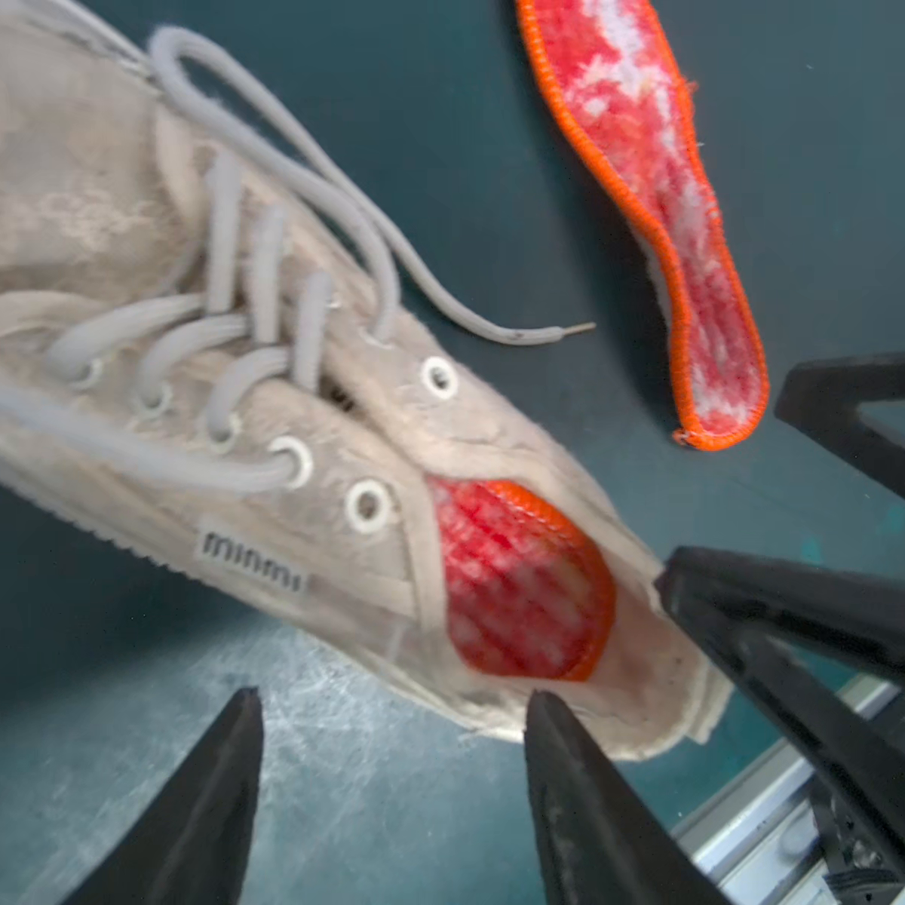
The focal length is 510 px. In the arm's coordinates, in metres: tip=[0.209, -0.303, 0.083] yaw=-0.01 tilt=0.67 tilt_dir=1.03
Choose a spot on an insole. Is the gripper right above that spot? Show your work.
Insole: at (517, 580)
Where the gripper would land: (312, 632)
Offset right in the image ≈ 0.034 m
Offset up in the image ≈ 0.022 m
Image right, in the arm's axes = (cos(yaw), sin(yaw)) = (cos(-0.01), sin(-0.01)) = (1.000, -0.010)
Image up, in the arm's axes = (-sin(yaw), cos(yaw)) = (0.010, 1.000)
Move = offset right × image right + offset up × image up = 0.034 × (1.000, -0.010) + 0.022 × (0.010, 1.000) = (0.034, 0.022) m
Goal = tip + move = (0.209, -0.303) + (0.034, 0.022) = (0.243, -0.281) m
Distance to move = √(0.034² + 0.022²) = 0.040 m
Lined up (within 0.02 m)? 0.040 ≥ 0.02, so no
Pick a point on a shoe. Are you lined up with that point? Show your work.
Shoe: at (149, 354)
Where the gripper would land: (312, 632)
Offset right in the image ≈ -0.046 m
Offset up in the image ≈ 0.067 m
Image right, in the arm's axes = (cos(yaw), sin(yaw)) = (cos(-0.01), sin(-0.01)) = (1.000, -0.010)
Image up, in the arm's axes = (-sin(yaw), cos(yaw)) = (0.010, 1.000)
Move = offset right × image right + offset up × image up = -0.046 × (1.000, -0.010) + 0.067 × (0.010, 1.000) = (-0.045, 0.067) m
Goal = tip + move = (0.209, -0.303) + (-0.045, 0.067) = (0.164, -0.236) m
Distance to move = √((-0.045)² + 0.067²) = 0.081 m
Lined up (within 0.02 m)? 0.081 ≥ 0.02, so no
